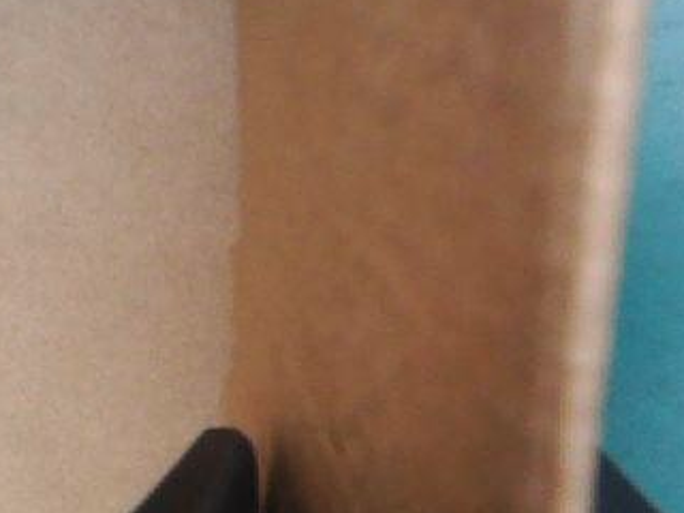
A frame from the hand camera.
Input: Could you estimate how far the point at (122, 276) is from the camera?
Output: 17.1 centimetres
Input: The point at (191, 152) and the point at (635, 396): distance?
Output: 7.8 centimetres
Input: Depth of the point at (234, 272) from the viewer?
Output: 16.4 centimetres
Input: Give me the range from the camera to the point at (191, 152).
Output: 16.3 centimetres
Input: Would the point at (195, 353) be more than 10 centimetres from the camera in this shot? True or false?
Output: true
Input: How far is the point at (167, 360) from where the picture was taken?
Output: 17.3 centimetres
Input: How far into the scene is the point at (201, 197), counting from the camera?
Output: 16.5 centimetres
